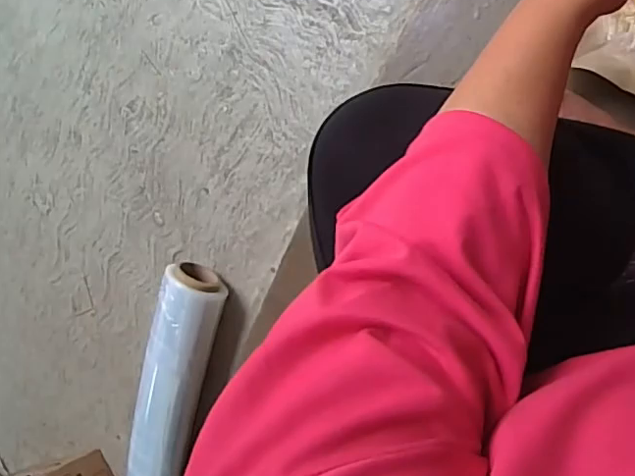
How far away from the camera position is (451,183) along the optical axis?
1.005 ft

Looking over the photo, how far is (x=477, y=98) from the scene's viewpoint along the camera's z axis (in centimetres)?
32.9

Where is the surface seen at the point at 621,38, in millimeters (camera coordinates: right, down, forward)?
(278, -186, 488)

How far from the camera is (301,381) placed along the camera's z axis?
0.254 metres

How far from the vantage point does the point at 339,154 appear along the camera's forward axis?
415 millimetres

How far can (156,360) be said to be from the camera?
0.714 m

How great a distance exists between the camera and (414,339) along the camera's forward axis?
0.892 feet

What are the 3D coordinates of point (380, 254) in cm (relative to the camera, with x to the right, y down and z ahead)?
(3.1, 0.8, 30.1)

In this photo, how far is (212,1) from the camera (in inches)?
28.21

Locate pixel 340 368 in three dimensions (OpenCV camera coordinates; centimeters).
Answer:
(0.7, 5.4, 25.0)

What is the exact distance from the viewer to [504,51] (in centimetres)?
33.0

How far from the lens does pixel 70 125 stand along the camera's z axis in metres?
0.840
